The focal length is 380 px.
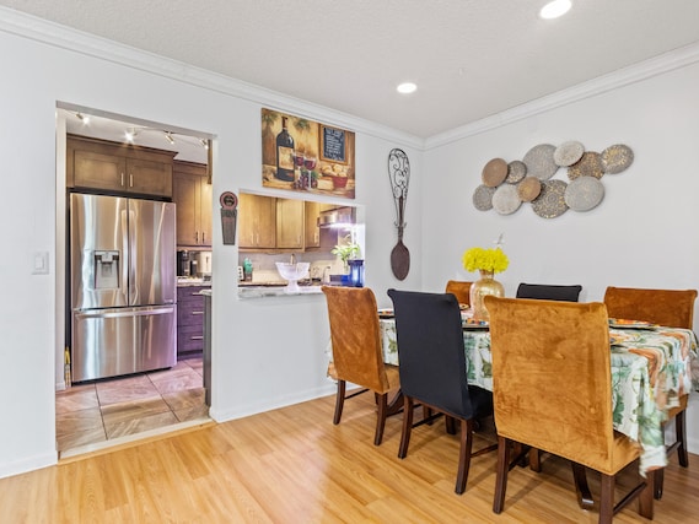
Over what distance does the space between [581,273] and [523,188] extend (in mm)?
832

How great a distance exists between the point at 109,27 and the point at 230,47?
65 centimetres

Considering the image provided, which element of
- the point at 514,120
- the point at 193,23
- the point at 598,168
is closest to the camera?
the point at 193,23

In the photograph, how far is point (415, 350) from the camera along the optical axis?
6.78 feet

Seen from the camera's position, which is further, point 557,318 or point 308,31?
point 308,31

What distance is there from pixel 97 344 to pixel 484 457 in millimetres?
3502

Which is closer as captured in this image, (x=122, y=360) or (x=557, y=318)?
(x=557, y=318)

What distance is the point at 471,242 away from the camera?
3726 millimetres

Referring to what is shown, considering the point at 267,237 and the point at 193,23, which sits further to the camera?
the point at 267,237

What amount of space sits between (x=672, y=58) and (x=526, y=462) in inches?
105

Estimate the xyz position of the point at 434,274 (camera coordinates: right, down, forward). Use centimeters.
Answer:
(90, 13, 407)

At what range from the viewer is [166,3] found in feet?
6.50

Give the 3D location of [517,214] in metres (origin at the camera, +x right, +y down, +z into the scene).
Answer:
(1.47, -0.42, 3.34)

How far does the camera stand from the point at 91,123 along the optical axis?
3.55 metres

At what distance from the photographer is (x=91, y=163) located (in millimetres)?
3905

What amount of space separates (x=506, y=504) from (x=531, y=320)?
95 centimetres

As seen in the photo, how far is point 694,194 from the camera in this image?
2.39 meters

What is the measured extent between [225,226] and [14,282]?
1.22m

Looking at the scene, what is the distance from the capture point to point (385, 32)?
2.23 metres

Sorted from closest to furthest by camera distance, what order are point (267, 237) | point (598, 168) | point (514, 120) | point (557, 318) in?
point (557, 318) → point (598, 168) → point (514, 120) → point (267, 237)

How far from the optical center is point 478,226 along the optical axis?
367cm

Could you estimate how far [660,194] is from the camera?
2.53 meters

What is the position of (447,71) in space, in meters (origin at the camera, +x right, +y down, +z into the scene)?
(0.69, -1.33, 2.68)
